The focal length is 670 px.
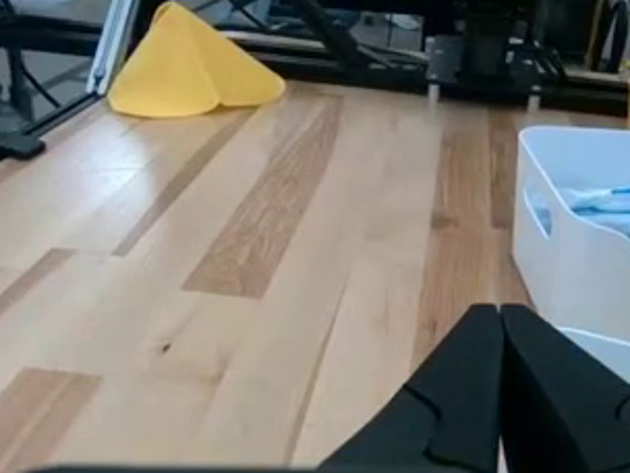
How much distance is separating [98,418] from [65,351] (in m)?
0.05

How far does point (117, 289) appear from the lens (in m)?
0.40

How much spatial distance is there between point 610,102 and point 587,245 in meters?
0.45

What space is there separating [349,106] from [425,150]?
0.405 ft

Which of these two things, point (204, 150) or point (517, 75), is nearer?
point (204, 150)

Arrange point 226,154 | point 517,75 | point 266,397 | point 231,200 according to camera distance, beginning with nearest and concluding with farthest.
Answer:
point 266,397
point 231,200
point 226,154
point 517,75

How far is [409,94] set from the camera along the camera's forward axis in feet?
2.36

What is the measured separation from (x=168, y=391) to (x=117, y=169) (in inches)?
9.93

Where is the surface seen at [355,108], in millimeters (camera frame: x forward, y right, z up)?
(672, 42, 127)

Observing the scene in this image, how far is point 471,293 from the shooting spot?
396 mm

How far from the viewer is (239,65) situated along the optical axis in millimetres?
667

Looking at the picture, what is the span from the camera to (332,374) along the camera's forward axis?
33.5 cm

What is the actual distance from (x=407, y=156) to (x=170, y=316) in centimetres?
27.5

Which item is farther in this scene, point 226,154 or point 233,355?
point 226,154

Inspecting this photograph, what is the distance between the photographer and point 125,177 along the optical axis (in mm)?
523

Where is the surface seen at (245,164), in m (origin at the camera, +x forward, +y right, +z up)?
(0.547, -0.052, 0.057)

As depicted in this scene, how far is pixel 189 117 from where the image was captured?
63.5 cm

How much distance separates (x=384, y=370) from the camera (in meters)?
0.34

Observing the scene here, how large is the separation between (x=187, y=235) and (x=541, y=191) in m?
0.23

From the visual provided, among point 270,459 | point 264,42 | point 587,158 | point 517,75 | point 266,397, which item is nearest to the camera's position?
point 270,459

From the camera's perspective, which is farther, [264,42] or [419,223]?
[264,42]

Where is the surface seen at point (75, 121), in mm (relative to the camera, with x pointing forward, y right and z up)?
(620, -202, 100)

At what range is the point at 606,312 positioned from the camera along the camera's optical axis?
323 mm
